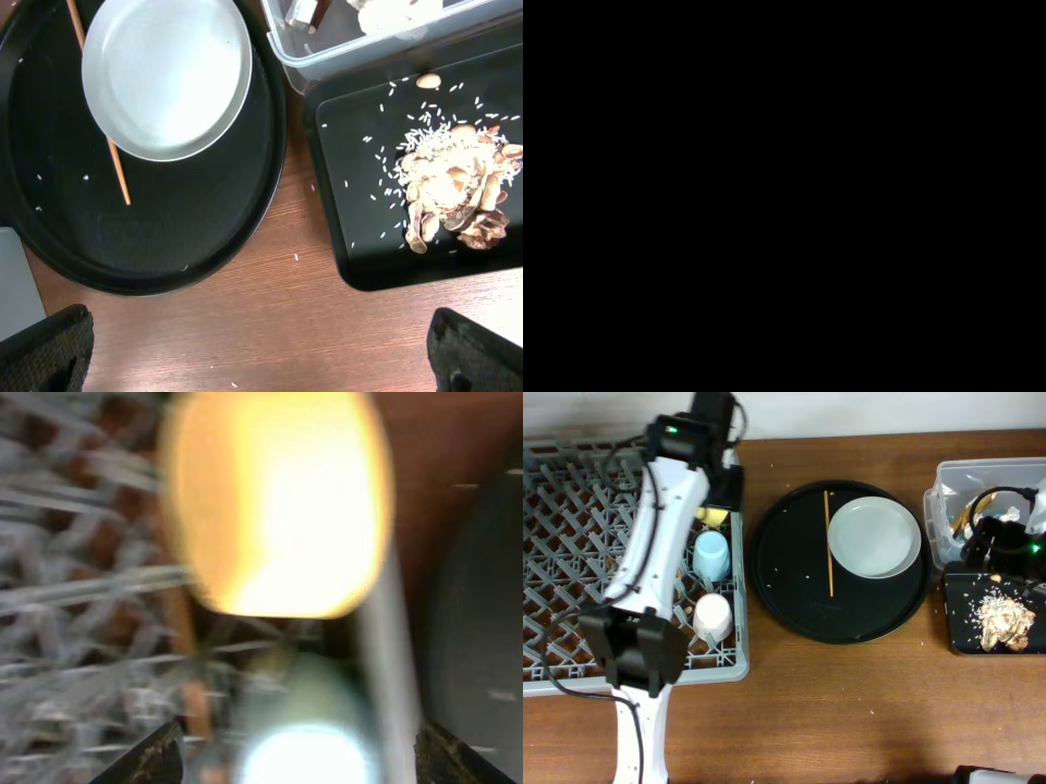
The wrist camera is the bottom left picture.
How far is the yellow bowl at column 274, row 489 in front of your fingers, counting only the gripper's forward direction? Reply in plain English.
Roughly 78 mm.
For the yellow bowl at column 274, row 489, what's the left/right correction for the gripper? Reply in plain English.
Something like 10 mm left.
For alignment with the yellow bowl at column 274, row 489, how much vertical motion in the tool frame does the gripper need? Reply in plain English.
Offset is 42 mm up.
